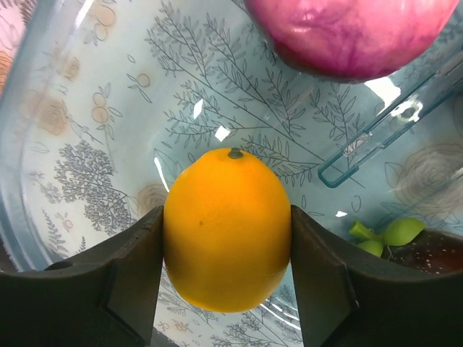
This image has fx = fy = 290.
Q1. Measure the width of the food at pixel (227,207) from the image.
A1. around 56 mm

